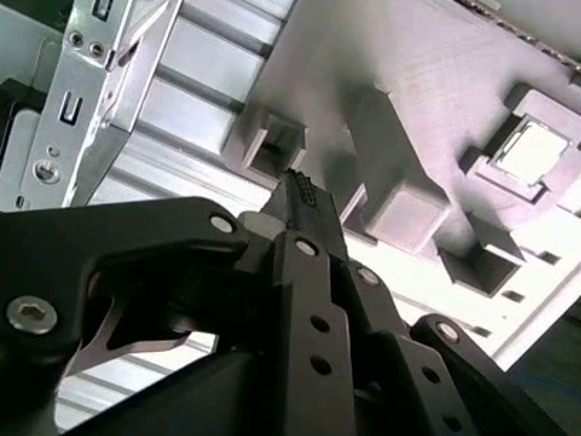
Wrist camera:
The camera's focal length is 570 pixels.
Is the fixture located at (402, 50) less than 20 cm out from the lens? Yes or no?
No.
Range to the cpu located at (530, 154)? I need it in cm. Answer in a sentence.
The estimated depth of the cpu located at (530, 154) from the camera is 36.5 cm.
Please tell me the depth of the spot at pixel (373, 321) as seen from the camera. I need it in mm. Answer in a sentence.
The spot at pixel (373, 321) appears at a camera distance of 114 mm.
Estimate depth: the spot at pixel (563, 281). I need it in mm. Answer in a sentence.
The range from the camera to the spot at pixel (563, 281) is 439 mm.
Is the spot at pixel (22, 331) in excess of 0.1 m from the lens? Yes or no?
No.
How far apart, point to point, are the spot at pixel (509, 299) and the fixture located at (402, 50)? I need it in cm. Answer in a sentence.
The 3D distance between the spot at pixel (509, 299) and the fixture located at (402, 50) comes to 21.9 cm.
